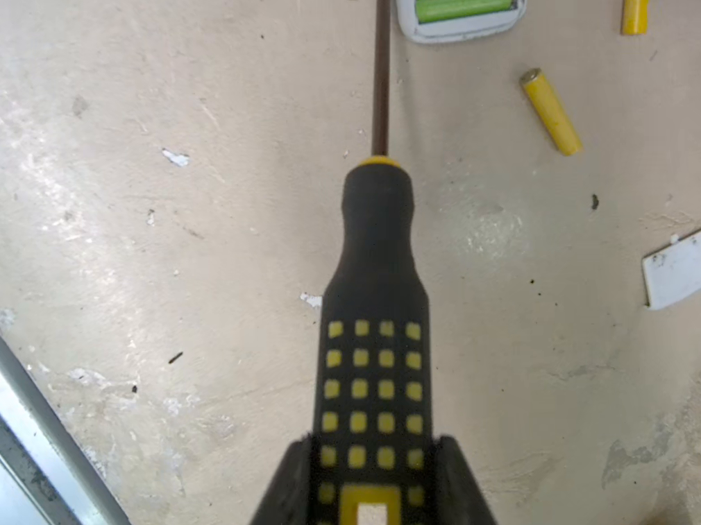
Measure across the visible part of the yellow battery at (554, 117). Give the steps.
Physical size ≈ 4.5 cm
Endpoints: (528, 71), (575, 153)
Size in the image = √((575 - 528)² + (153 - 71)²) = 95 px
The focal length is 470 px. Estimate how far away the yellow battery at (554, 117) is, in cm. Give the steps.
Depth = focal length · physical size / size in the image = 470 · 4.5 / 95 = 22.3 cm
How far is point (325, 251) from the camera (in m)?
0.207
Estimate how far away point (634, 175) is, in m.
0.254
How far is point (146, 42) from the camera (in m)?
0.167
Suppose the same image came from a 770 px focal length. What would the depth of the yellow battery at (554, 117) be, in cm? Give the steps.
Depth = focal length · physical size / size in the image = 770 · 4.5 / 95 = 36.5 cm
